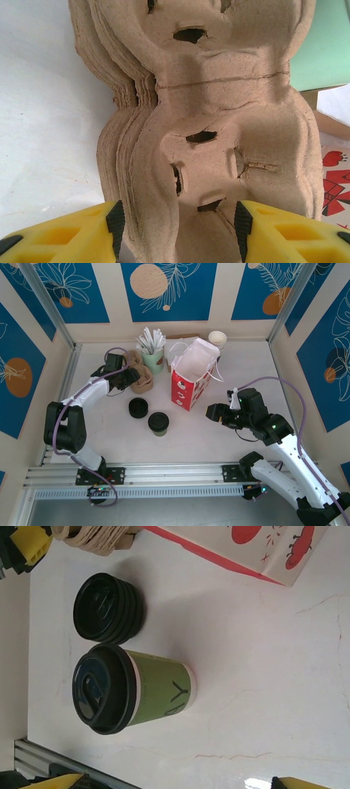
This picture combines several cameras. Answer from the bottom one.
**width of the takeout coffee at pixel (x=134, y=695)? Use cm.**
7.8 cm.

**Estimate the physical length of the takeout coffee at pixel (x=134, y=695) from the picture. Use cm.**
12.4 cm.

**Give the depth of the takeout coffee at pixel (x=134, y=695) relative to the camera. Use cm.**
27.9 cm.

